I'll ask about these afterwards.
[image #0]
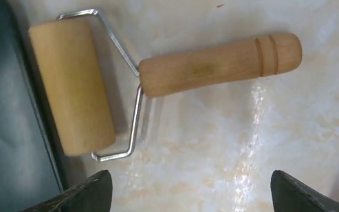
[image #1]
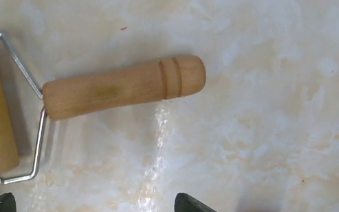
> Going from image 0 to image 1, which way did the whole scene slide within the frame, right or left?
left
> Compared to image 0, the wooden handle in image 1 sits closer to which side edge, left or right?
left
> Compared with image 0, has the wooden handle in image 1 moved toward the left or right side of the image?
left
